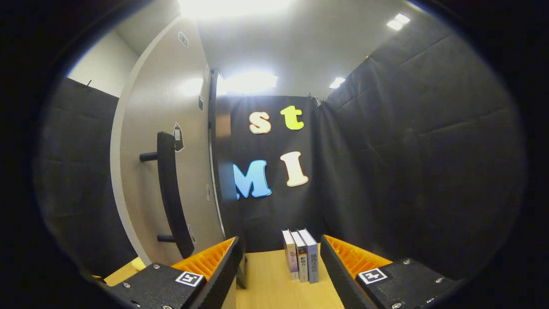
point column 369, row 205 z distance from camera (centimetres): 78
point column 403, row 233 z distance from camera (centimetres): 49
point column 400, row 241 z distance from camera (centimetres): 49
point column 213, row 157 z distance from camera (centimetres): 44
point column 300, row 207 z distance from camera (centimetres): 109
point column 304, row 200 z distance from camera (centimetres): 111
